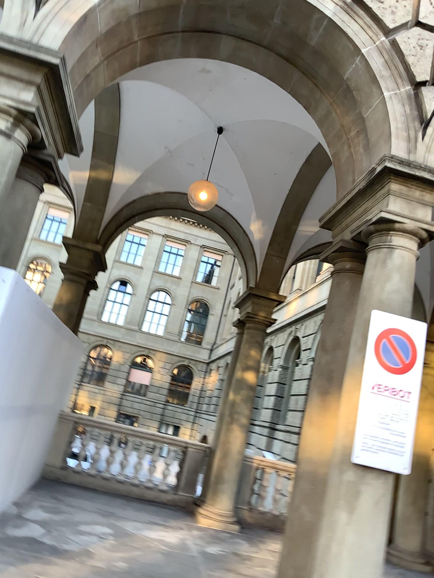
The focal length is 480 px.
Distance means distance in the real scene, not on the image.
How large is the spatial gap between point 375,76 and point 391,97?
0.21 meters

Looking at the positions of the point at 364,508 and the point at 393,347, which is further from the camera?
the point at 393,347

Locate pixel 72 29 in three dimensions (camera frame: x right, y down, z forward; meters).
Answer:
(-1.03, -1.82, 3.45)

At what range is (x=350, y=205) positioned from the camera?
409 cm

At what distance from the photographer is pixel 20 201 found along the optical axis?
149 inches

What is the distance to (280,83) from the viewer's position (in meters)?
4.89

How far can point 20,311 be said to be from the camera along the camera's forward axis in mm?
3908

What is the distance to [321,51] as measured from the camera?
4160 millimetres

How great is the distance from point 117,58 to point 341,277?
2.78 meters

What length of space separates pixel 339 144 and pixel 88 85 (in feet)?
7.72

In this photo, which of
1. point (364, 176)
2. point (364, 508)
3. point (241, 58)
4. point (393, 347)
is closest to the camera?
point (364, 508)

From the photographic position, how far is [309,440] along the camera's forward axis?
3.82 meters

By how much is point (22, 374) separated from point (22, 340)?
19.0 inches

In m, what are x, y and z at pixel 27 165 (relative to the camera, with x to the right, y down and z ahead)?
(-1.48, -0.92, 3.76)

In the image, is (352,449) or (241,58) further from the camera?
(241,58)

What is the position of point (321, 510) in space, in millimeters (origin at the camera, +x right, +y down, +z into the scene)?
(682, 1481, 3129)

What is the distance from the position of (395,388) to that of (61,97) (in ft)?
10.5

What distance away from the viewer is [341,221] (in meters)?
4.05

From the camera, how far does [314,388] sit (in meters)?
3.94

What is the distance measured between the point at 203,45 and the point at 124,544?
491cm

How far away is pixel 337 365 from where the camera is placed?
3.73 m

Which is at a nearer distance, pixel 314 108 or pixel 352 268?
pixel 352 268

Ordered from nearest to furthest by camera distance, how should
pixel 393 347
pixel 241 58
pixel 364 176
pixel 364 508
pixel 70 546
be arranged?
pixel 364 508 < pixel 393 347 < pixel 364 176 < pixel 70 546 < pixel 241 58
